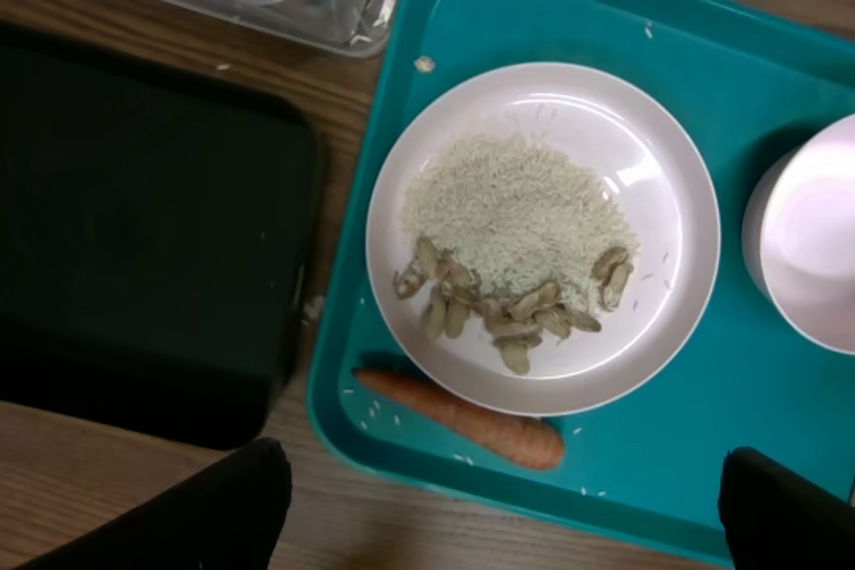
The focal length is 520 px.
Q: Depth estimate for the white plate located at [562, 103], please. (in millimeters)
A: 270 millimetres
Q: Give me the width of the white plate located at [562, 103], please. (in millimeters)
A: 187 millimetres
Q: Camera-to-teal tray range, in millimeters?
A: 275 millimetres
